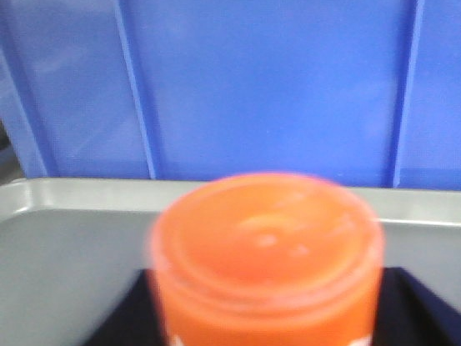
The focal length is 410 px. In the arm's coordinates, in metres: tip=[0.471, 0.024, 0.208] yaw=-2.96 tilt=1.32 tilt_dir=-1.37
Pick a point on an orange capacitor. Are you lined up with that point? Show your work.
Orange capacitor: at (267, 273)
Where the gripper would land, going straight down: (267, 285)
Gap right in the image: about 0.002 m
Gap up in the image: about -0.030 m (measured parallel to the ground, though from here the point appears above the landing spot)
Image right, in the arm's axes = (cos(yaw), sin(yaw)) = (cos(-2.96), sin(-2.96)) = (-0.984, -0.181)
Image up, in the arm's axes = (-sin(yaw), cos(yaw)) = (0.181, -0.984)
Move = gap right * image right + gap up * image up = 0.002 * (-0.984, -0.181) + (-0.030) * (0.181, -0.984) = (-0.007, 0.029) m
Target = tip + move = (0.471, 0.024) + (-0.007, 0.029) = (0.464, 0.053) m
Distance to move = sqrt((-0.007)^2 + 0.029^2) = 0.030 m
Lined up (within 0.02 m)? 0.030 >= 0.02, so no
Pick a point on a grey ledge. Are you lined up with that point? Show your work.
Grey ledge: at (76, 238)
Where the gripper would land, going straight down: (267, 285)
Gap right in the image: about -0.104 m
Gap up in the image: about 0.081 m
Image right, in the arm's axes = (cos(yaw), sin(yaw)) = (cos(-2.96), sin(-2.96)) = (-0.984, -0.181)
Image up, in the arm's axes = (-sin(yaw), cos(yaw)) = (0.181, -0.984)
Move = gap right * image right + gap up * image up = -0.104 * (-0.984, -0.181) + 0.081 * (0.181, -0.984) = (0.117, -0.061) m
Target = tip + move = (0.471, 0.024) + (0.117, -0.061) = (0.588, -0.037) m
Distance to move = sqrt(0.117^2 + (-0.061)^2) = 0.132 m
Lined up (within 0.02 m)? 0.132 >= 0.02, so no
